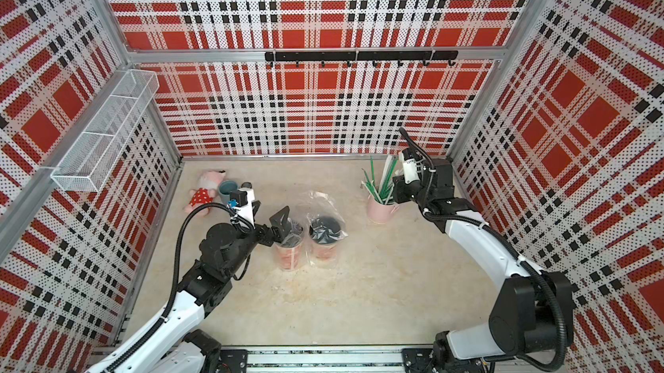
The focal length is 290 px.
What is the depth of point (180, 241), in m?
0.622
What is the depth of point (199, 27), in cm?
86.1
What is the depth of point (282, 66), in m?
0.967
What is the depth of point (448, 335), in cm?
65.1
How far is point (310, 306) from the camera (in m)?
0.847
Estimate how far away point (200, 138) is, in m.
1.204
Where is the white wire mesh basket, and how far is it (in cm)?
(104, 131), 77.5 cm
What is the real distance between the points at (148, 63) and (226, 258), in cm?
75.3
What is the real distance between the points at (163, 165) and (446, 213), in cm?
105.6
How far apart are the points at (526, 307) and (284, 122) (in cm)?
94.0
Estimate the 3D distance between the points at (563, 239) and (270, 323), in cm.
80.8
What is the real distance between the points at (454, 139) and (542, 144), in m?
0.409
